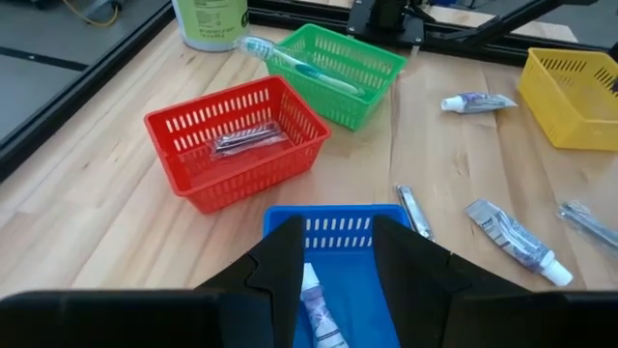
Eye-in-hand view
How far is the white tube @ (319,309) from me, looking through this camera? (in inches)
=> The camera is 9.0in from the white tube @ (319,309).
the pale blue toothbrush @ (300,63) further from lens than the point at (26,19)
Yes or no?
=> No.
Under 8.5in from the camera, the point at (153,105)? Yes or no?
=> No.
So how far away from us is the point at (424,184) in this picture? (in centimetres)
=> It's 34.3cm away.
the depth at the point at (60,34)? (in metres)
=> It's 2.035m away.
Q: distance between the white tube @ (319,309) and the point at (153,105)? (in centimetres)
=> Roughly 32.5cm in a straight line.
